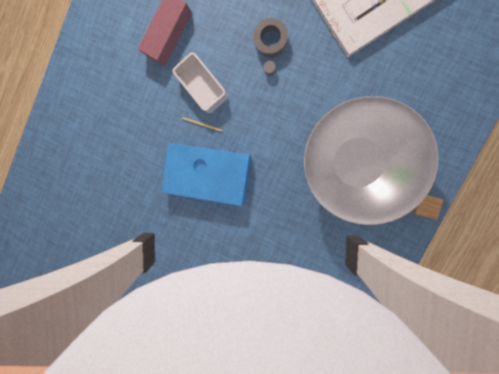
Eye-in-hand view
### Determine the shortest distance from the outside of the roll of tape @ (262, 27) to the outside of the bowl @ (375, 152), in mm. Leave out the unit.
130

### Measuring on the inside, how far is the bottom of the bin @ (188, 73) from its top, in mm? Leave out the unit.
23

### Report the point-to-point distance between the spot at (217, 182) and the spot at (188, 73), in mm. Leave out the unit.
189

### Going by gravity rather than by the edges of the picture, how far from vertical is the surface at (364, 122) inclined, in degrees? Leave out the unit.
47

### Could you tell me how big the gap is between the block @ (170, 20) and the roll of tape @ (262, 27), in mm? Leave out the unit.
113

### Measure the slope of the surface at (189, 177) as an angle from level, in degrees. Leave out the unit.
0

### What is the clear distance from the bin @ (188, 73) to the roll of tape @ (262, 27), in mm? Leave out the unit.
79

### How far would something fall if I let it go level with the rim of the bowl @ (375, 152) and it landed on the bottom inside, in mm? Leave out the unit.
60

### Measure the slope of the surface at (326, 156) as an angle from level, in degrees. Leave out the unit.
39

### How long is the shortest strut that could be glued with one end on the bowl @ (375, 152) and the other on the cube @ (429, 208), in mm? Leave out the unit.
18

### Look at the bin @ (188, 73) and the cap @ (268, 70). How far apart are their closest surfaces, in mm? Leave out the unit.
68

